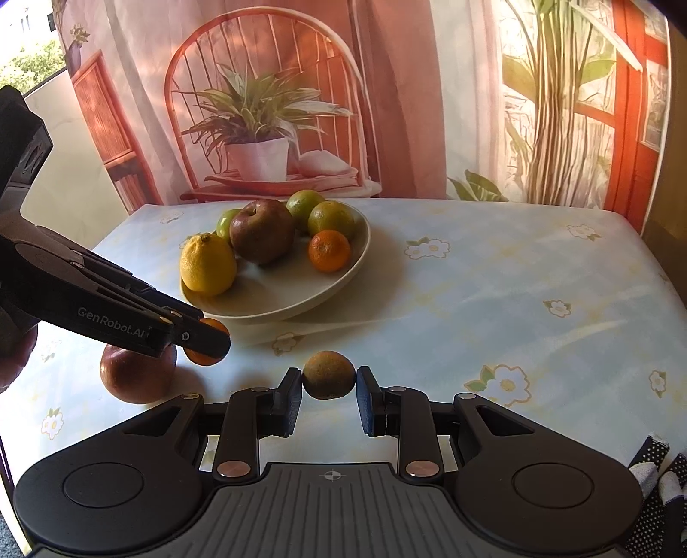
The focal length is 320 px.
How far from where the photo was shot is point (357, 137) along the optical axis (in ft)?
1.509

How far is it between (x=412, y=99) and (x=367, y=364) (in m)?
0.391

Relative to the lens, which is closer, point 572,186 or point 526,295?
point 526,295

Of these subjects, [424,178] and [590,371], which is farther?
[424,178]

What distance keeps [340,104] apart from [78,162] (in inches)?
36.13

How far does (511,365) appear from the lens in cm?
19.3

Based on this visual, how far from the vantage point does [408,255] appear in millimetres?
302

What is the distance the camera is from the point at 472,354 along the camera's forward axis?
20.8cm

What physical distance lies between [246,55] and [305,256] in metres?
0.373

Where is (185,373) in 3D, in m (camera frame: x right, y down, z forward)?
(-0.120, 0.061, 0.247)

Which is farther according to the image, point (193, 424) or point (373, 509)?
point (193, 424)

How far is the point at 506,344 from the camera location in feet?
0.675

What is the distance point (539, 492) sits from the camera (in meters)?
0.043

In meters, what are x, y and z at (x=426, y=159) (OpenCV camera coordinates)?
(0.155, -0.224, 0.458)

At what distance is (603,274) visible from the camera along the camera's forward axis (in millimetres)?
227

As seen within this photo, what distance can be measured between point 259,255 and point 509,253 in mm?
244

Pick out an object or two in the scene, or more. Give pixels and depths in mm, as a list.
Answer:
- small brownish fruit (329, 374): 135 mm
- red apple (138, 376): 195 mm

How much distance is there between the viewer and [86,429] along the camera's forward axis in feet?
0.702
